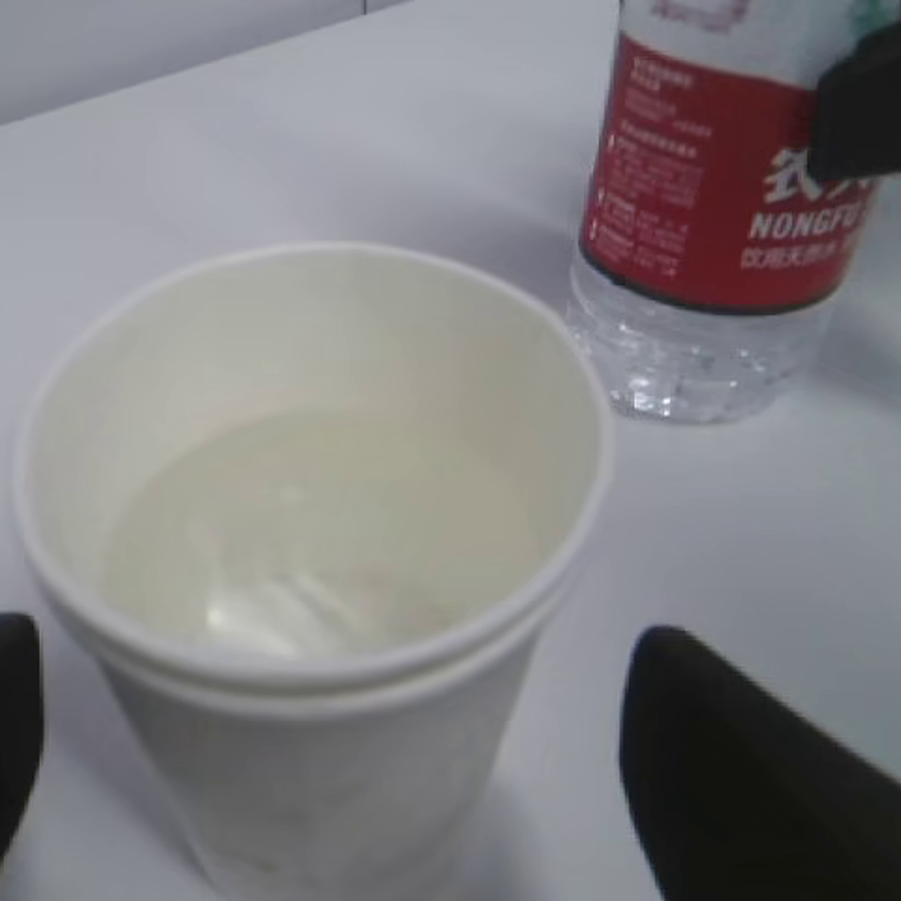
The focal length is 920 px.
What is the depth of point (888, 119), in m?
0.170
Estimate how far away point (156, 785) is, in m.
0.158
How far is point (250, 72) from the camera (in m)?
0.445
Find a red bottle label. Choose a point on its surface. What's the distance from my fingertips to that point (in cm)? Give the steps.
Where the fingertips would meet: pixel (342, 662), depth ≈ 12.0 cm
Red bottle label: pixel (710, 216), depth ≈ 19.8 cm
Forward = object depth - fingertip depth = 19.8 - 12.0 = 7.8 cm
Right of the fingertips ≈ 8.0 cm
Down from the fingertips ≈ -7.5 cm
Total distance = √(forward² + right² + down²) = √(7.8² + 8.0² + (-7.5)²) = 13.5 cm
